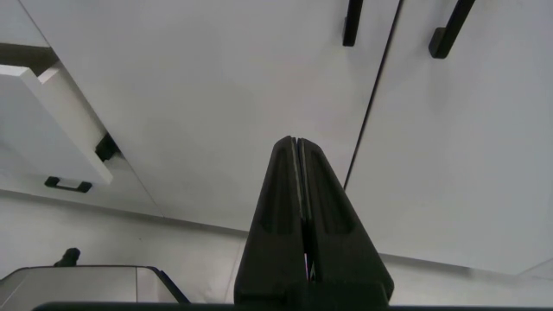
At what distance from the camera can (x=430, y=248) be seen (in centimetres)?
55.4

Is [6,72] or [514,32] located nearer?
[514,32]

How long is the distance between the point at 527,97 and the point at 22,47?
1.909 ft

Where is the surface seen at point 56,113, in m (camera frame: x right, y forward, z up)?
(-0.303, 0.384, 0.057)

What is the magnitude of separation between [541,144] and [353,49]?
24.1cm

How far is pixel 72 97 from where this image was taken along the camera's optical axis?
0.401 metres

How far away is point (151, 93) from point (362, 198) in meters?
0.353

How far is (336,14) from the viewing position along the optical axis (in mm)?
247

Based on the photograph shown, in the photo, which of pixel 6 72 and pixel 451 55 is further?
pixel 6 72

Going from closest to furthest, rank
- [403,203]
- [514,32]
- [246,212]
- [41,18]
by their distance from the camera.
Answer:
[514,32] → [41,18] → [403,203] → [246,212]

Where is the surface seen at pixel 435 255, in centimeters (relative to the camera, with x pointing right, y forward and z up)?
(33.1, 57.6, -20.8)

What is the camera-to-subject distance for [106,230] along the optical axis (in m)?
0.749

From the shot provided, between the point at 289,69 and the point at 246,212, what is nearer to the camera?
the point at 289,69

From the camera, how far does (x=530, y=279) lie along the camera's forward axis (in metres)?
0.638

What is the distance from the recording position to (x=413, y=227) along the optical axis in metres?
0.498

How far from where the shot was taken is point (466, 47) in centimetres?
24.4

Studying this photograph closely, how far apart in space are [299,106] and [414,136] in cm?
14.2

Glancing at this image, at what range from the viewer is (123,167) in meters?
0.540

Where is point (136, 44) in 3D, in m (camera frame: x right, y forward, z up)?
(-0.157, 0.314, 0.125)

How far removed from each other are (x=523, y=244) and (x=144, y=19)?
0.666 meters

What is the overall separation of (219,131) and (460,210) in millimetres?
388

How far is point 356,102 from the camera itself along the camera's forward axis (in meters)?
0.314

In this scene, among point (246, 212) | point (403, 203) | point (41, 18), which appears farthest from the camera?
point (246, 212)
